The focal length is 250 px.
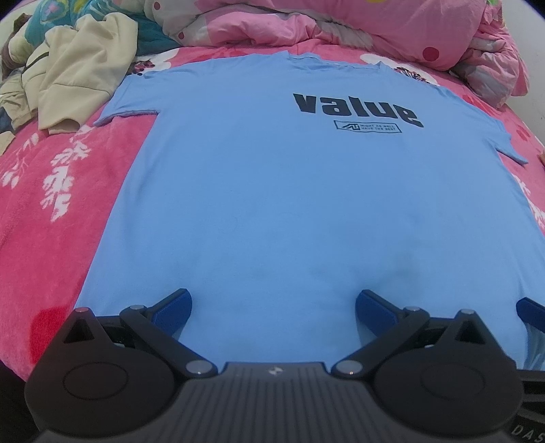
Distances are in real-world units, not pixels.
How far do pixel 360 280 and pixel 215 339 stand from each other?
92mm

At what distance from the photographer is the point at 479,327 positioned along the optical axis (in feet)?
0.21

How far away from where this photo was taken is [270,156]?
214mm

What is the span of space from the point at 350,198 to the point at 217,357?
14.5 centimetres

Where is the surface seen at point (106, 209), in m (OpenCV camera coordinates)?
(-0.139, -0.018, 0.171)

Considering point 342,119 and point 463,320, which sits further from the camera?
point 342,119

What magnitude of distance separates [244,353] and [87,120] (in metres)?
0.36

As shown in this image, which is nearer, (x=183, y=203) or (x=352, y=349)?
(x=352, y=349)

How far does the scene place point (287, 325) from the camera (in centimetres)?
13.0

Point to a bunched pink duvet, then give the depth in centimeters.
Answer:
[340, 27], 43.8 centimeters

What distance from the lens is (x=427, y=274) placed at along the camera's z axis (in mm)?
148

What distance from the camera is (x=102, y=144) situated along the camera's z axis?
22.3cm

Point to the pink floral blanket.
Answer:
(41, 222)

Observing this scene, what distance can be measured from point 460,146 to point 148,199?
363mm

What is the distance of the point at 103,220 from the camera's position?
0.17m

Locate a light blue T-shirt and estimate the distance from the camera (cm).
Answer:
[290,204], 18.2 cm

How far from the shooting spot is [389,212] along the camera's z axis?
7.10 inches

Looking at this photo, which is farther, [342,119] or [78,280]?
[342,119]

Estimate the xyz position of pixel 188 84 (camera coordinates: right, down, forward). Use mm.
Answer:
(-130, -215, 306)

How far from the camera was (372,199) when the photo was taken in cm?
18.8
